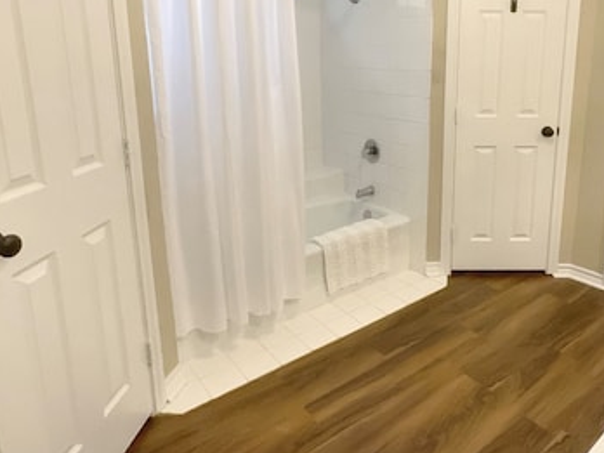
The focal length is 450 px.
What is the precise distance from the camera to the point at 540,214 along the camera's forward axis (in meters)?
2.50

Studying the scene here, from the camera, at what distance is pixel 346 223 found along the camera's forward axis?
10.5ft

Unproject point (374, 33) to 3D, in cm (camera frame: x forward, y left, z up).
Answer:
(266, -46, 123)

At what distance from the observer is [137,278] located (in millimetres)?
1786

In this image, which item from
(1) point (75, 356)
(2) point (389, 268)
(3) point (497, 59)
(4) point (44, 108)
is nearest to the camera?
(4) point (44, 108)

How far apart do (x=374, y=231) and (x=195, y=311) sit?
1.02m

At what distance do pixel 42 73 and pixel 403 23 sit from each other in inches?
73.3

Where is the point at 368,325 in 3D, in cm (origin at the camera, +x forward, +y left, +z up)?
(239, -37, -49)

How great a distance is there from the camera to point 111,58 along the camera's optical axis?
1.50 metres

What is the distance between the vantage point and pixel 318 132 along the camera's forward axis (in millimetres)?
3439

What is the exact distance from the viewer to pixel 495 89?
2306mm

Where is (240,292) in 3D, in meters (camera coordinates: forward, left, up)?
(2.24, 0.25, -0.28)

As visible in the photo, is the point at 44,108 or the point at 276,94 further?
the point at 276,94

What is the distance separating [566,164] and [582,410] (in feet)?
4.46

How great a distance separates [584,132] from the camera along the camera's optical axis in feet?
7.47

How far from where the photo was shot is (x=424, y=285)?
2671 mm

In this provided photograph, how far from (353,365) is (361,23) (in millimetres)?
2032

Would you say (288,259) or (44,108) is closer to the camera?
(44,108)

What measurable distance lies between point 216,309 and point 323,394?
61 centimetres

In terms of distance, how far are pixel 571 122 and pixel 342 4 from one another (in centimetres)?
169

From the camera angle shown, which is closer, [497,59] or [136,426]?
[136,426]

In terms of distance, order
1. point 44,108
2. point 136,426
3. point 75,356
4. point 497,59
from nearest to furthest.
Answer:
point 44,108 → point 75,356 → point 136,426 → point 497,59

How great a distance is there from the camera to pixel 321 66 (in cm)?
326
